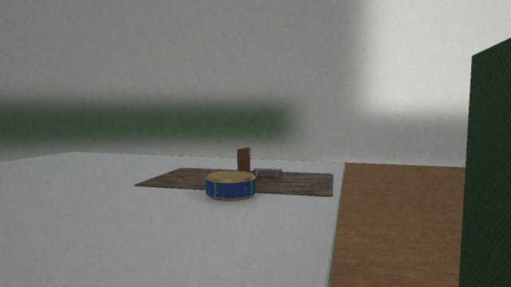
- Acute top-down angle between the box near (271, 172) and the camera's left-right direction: 10°
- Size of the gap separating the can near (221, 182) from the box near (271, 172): 5.1 inches
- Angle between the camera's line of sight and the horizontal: 5°
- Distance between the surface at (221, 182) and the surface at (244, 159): 7.1 inches
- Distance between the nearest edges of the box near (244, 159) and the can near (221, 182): 3.1 inches
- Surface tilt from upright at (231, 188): 0°
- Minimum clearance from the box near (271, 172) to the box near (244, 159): 0.3 inches
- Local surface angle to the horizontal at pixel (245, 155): 90°
